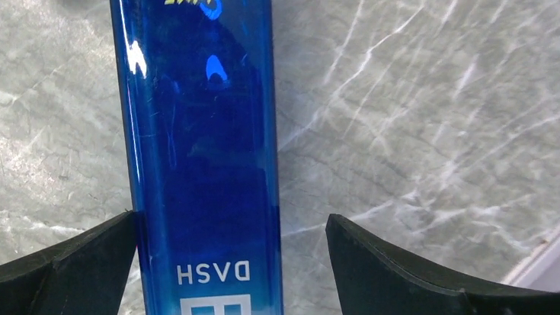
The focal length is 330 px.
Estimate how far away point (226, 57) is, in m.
0.120
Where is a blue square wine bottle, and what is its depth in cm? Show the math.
Location: (195, 43)
Edge pixels: (131, 185), (277, 179)
Size in pixels = √((277 - 131)² + (185 - 179)²) = 146 px
Real size ≈ 5.7 cm
Distance = focal length · real size / size in pixels = 330 · 5.7 / 146 = 12.9 cm
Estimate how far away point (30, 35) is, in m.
0.172
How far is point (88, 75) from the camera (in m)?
0.176
